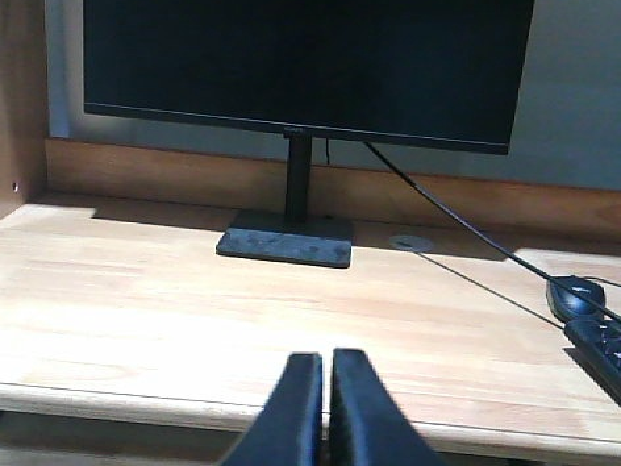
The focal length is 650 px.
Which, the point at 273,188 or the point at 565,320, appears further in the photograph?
the point at 273,188

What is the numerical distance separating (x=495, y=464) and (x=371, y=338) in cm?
16.7

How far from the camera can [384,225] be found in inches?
38.88

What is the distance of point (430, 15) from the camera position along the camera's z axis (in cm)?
76.7

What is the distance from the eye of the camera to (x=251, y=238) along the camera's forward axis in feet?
2.847

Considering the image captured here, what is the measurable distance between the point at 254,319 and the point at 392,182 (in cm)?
40.2

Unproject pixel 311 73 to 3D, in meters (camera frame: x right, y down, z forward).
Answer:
(0.001, -0.195, 0.798)

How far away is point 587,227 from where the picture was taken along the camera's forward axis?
1.002 metres

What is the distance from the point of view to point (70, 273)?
0.735 m

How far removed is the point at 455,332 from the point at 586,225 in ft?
1.442

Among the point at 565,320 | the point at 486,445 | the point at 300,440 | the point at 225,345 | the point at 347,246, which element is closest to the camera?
the point at 300,440

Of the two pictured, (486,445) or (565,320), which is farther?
(565,320)

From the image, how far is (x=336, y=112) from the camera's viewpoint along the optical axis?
31.94 inches

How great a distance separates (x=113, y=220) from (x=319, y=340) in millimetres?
407

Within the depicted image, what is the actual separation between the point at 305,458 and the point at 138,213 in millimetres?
903

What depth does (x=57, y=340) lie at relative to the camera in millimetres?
599

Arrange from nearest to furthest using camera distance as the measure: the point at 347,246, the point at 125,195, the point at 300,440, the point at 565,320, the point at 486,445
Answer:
the point at 300,440, the point at 486,445, the point at 565,320, the point at 347,246, the point at 125,195

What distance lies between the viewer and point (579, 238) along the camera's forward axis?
1001mm

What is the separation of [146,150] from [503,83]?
52.3 centimetres

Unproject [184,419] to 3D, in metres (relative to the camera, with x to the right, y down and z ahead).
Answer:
(-0.100, 0.149, 0.528)

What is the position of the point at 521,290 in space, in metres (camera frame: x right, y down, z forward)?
(0.261, 0.071, 0.803)

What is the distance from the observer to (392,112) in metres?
0.805

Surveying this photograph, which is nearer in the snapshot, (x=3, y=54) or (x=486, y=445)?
(x=486, y=445)
